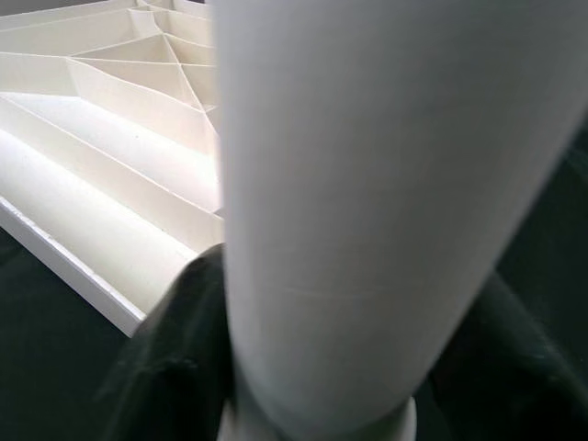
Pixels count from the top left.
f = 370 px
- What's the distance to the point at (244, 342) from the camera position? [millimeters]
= 61
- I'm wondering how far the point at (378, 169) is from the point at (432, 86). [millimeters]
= 12
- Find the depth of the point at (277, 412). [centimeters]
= 6.0
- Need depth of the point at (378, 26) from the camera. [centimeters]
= 4.4
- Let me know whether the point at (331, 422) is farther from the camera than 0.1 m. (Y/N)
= N
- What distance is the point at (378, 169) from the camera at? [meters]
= 0.051
